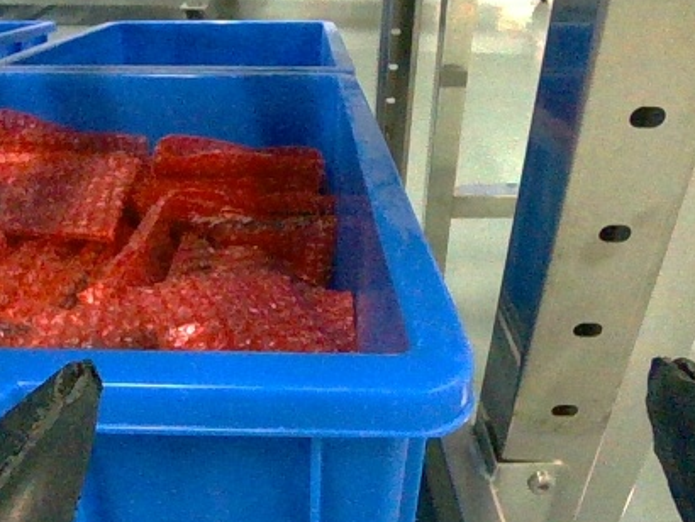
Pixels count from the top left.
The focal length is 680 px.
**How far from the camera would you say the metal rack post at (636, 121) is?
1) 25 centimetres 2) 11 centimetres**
1

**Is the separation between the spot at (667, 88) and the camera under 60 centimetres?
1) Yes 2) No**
1

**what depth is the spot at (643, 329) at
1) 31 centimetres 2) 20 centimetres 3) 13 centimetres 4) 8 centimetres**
1

